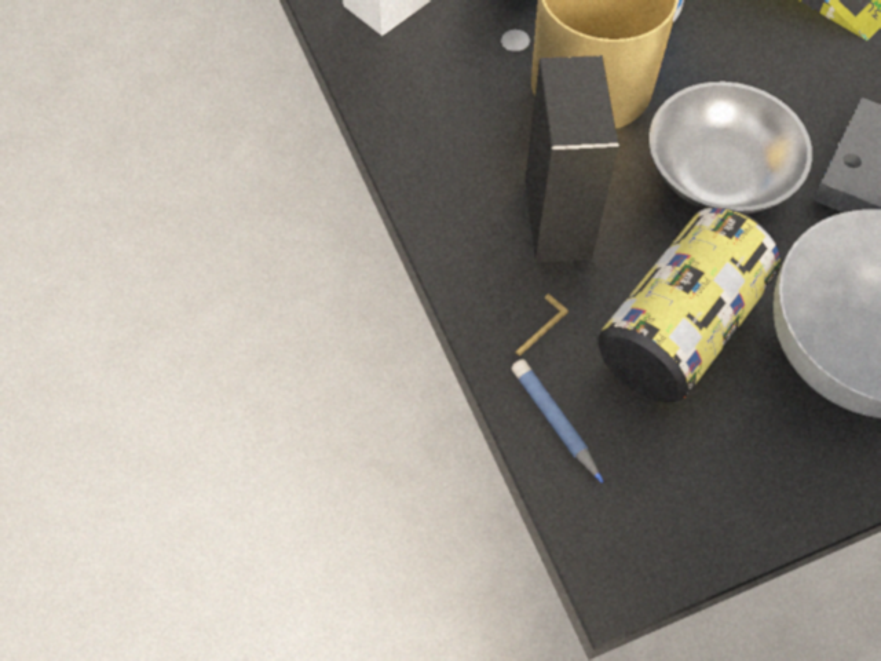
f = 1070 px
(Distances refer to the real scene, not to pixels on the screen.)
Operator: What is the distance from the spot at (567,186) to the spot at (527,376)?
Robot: 125 millimeters.
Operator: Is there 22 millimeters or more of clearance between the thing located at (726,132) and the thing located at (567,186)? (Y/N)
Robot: Y.
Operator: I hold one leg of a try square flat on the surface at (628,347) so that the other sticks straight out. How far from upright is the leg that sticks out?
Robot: 89 deg.
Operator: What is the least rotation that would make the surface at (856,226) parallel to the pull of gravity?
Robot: 8 deg.
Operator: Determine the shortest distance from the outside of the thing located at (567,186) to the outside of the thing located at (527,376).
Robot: 80 millimeters.
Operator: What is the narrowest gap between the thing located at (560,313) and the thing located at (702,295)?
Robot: 40 millimeters.
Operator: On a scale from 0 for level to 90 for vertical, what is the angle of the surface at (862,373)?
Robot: 0 deg.
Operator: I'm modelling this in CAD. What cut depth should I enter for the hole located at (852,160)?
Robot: 10 millimeters.
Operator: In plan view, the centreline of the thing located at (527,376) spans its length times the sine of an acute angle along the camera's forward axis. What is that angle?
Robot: 59 deg.
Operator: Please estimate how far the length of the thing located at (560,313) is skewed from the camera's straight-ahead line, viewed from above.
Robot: 45 deg.
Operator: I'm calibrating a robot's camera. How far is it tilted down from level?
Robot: 62 deg.
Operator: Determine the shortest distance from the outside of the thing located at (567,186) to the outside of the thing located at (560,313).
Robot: 27 millimeters.
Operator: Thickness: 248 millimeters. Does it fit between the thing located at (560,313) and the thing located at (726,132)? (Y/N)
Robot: N.
